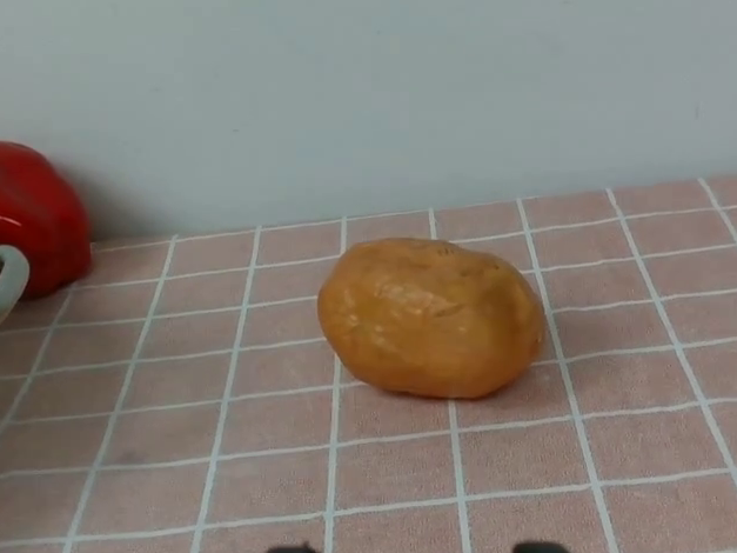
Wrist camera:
What is the longest measurement of the orange potato-like toy at 430,317, in centimetres? Round it. Digits only.
Answer:
9
From this photo, how wide is the orange potato-like toy at 430,317, in centimetres? Round it. Digits only.
Answer:
6
I want to know how far the orange potato-like toy at 430,317 is from the camera. [centimetres] Round it. Digits only.
Answer:
41
